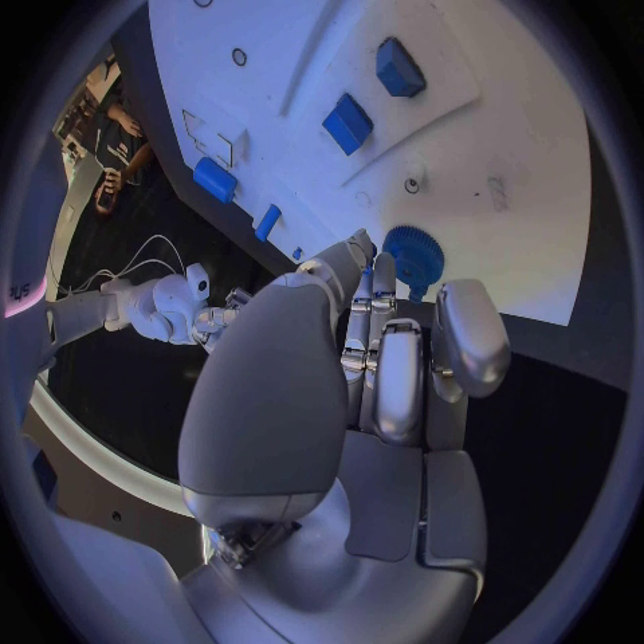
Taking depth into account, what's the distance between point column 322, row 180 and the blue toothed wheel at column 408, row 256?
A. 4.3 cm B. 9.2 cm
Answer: B
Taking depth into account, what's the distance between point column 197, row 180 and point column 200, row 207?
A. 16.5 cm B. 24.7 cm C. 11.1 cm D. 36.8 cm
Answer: D
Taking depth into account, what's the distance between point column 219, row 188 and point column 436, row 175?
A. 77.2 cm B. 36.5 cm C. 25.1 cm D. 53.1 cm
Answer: C
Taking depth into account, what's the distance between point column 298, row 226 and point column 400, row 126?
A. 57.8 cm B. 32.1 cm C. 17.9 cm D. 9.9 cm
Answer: C
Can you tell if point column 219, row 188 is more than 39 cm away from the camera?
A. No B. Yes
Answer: A
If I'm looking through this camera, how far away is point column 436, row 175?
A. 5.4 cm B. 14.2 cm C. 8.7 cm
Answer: C
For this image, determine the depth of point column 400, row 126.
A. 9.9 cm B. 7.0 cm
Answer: B
